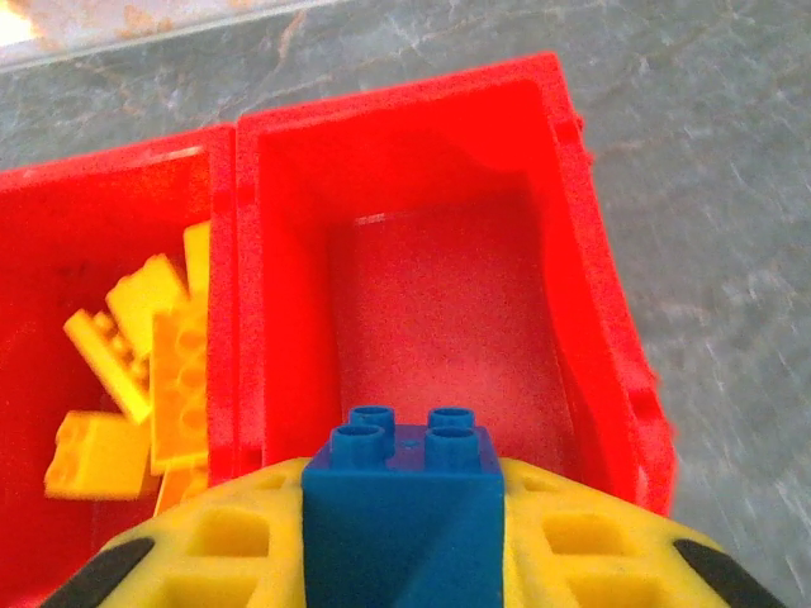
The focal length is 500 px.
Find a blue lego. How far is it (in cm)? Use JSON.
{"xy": [403, 499], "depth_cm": 7.3}
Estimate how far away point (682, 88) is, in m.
0.247
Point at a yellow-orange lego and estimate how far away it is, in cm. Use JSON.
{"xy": [103, 450], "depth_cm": 20.8}
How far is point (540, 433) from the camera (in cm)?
20.7
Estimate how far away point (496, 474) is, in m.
0.073
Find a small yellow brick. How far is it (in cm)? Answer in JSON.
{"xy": [195, 234], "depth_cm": 22.6}
